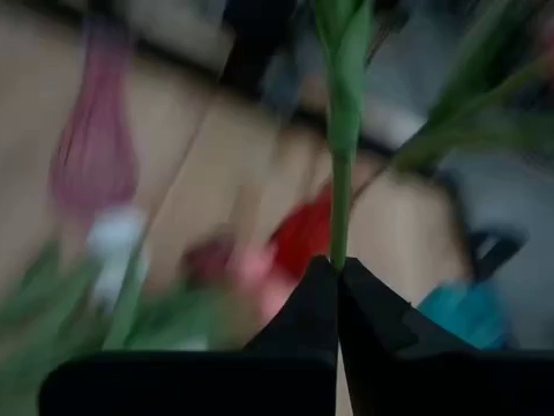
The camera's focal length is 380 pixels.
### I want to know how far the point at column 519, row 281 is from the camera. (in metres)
2.009 m

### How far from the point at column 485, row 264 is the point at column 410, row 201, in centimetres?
13.5 cm

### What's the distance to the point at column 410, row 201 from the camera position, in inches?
21.7 in

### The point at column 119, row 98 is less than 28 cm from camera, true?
No

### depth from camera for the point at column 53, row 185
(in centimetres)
34.8 cm

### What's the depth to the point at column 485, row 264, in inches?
19.8 in

